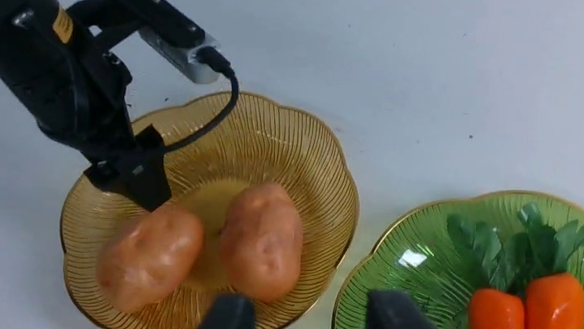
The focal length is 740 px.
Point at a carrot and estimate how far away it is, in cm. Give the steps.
Location: (497, 307)
Opposite edges: (468, 315), (522, 304)
Size in the image = sqrt((522 - 468)^2 + (315 - 304)^2) = 55 px
Real size ≈ 3.5 cm
Depth = focal length * real size / size in the image = 740 * 3.5 / 55 = 47.1 cm
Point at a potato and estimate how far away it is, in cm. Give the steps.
Location: (150, 254)
Opposite edges: (108, 299), (193, 214)
Size in the image = sqrt((193 - 108)^2 + (299 - 214)^2) = 120 px
Real size ≈ 8.7 cm
Depth = focal length * real size / size in the image = 740 * 8.7 / 120 = 53.6 cm
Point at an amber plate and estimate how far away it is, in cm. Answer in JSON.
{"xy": [272, 144], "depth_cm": 64.0}
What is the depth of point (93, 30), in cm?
47.8
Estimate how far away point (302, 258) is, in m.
0.57
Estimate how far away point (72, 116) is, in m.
0.46
